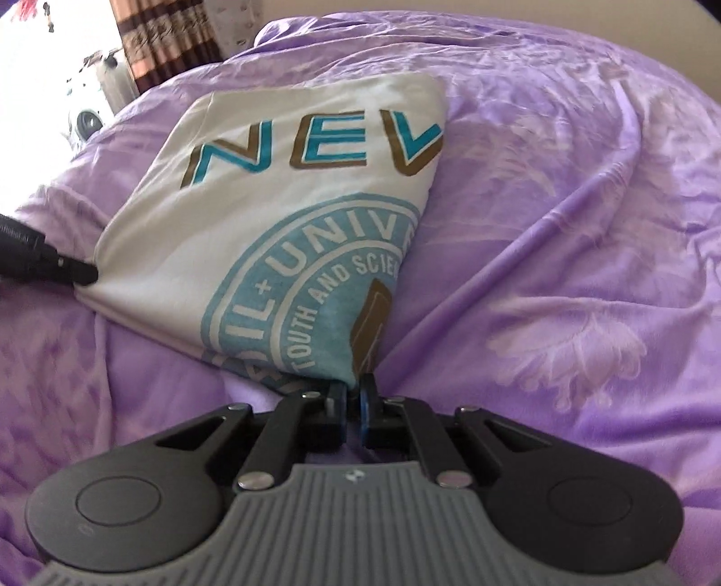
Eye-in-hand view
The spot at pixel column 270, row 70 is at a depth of 43 centimeters.
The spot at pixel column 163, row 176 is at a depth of 21 centimeters.
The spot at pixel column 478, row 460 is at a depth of 7 centimeters.
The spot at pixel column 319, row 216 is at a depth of 16 centimeters.
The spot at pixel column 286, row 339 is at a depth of 13 centimeters.
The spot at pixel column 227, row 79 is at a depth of 42 centimeters.
